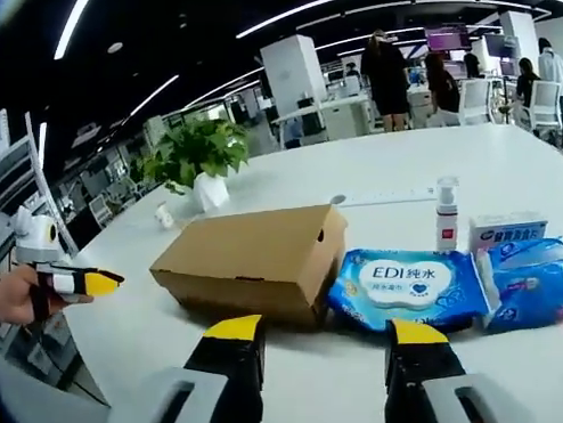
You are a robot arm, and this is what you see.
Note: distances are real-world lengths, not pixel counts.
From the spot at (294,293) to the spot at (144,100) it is 6.24 metres.
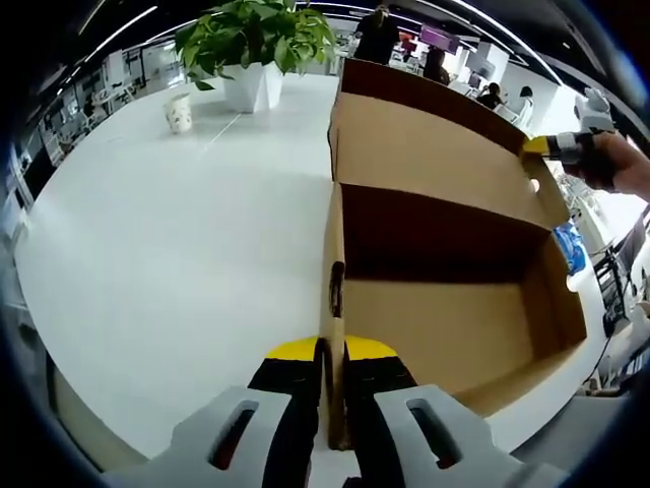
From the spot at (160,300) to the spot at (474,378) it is 0.31 metres.
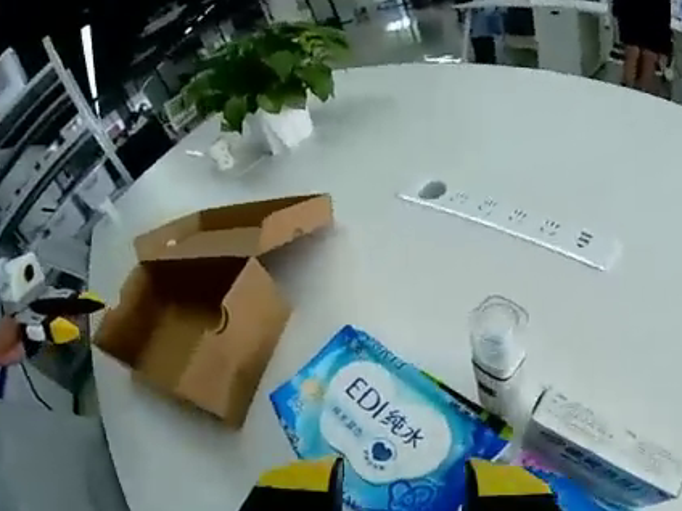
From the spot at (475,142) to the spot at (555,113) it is 0.19 metres.
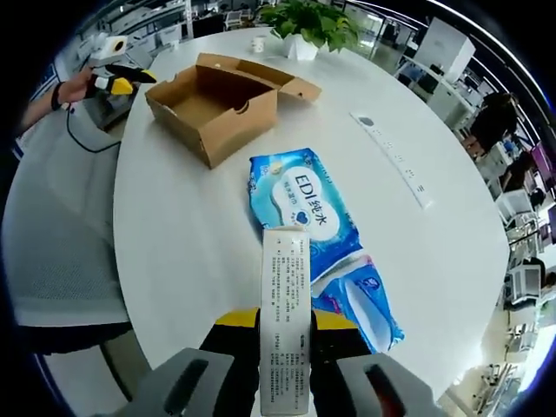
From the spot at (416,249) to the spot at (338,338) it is 0.29 metres.
